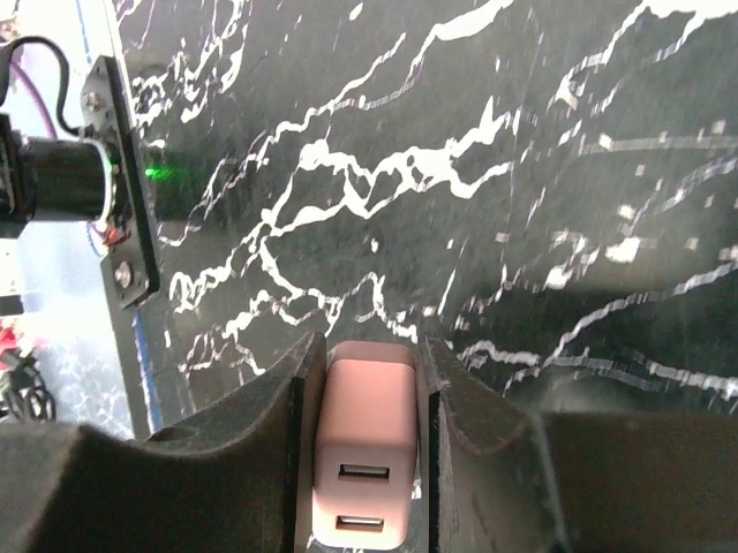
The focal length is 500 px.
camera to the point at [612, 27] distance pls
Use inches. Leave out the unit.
5.4
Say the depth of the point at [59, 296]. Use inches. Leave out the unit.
23.5
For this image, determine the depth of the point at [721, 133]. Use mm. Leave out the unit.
121
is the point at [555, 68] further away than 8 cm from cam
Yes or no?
Yes.
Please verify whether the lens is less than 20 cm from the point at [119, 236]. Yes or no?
No.
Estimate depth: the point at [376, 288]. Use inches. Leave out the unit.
8.4
